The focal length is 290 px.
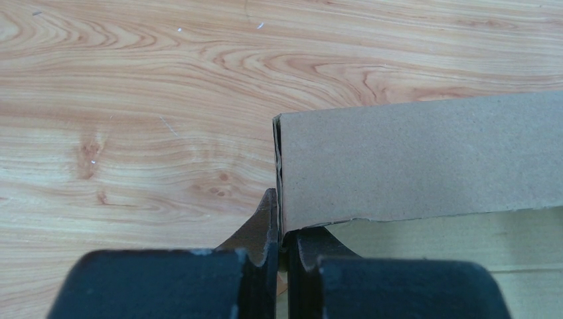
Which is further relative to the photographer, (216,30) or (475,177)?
(216,30)

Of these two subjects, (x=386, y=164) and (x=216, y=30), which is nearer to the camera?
(x=386, y=164)

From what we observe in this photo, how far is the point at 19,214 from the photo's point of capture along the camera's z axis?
176mm

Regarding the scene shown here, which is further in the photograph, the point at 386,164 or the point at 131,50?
the point at 131,50

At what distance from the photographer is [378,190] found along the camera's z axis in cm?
9.2

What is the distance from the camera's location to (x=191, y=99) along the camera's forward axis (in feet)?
0.681

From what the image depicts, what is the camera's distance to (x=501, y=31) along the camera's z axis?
246 mm

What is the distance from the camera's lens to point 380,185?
0.093m

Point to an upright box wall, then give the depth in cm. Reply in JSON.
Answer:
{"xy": [425, 160], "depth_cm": 9.7}

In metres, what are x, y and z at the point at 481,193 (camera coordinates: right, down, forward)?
(0.063, 0.010, 0.092)

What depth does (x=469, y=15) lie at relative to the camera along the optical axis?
25.0cm

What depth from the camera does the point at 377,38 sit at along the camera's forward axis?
23.5cm

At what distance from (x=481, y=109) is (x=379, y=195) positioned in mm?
54

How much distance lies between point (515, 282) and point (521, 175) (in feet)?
0.425

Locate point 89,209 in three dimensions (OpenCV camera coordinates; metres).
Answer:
(-0.125, 0.030, 0.180)

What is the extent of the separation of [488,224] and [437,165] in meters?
0.132

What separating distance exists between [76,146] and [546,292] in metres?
0.317

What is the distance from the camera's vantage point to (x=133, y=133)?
0.647ft
